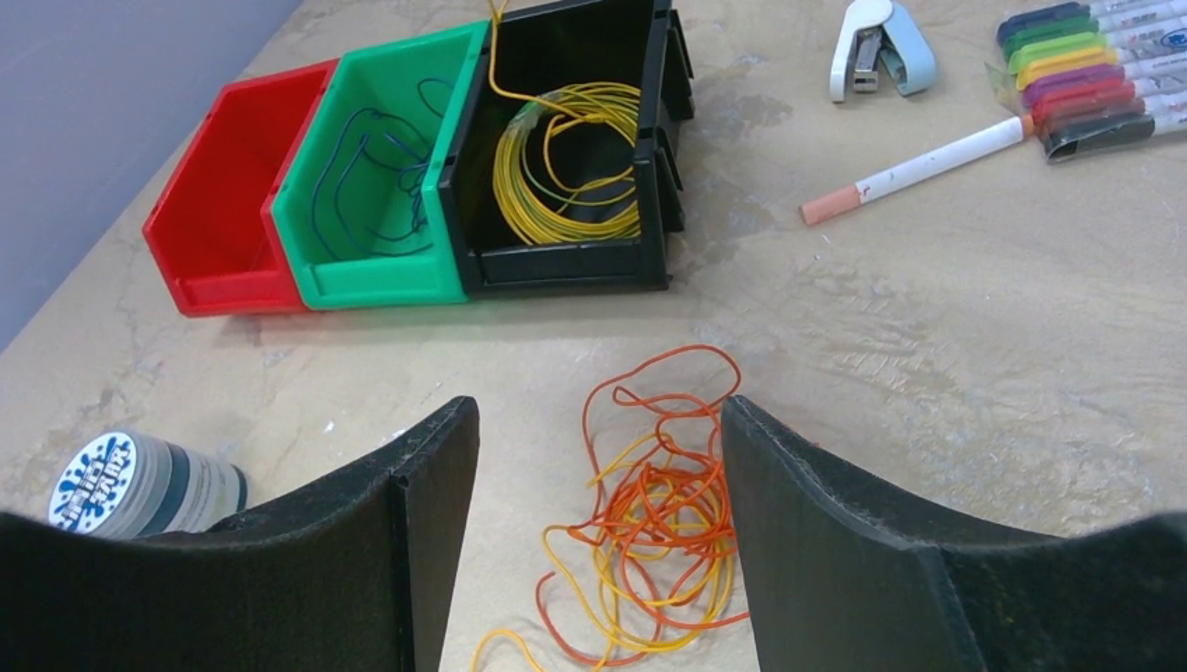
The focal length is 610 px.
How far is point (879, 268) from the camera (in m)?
0.31
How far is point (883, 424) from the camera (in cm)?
27.4
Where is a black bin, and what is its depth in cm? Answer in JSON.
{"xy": [574, 41], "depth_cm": 38.4}
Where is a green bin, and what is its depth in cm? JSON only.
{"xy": [356, 206], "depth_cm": 42.0}
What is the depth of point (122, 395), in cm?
46.5
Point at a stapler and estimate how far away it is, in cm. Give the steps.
Pixel: (879, 31)
Endpoints: (836, 51), (931, 51)
Size in pixels = 931 - 836 = 95 px
Actual size ≈ 5.1 cm
Distance = focal length * actual size / size in pixels = 610 * 5.1 / 95 = 32.7 cm
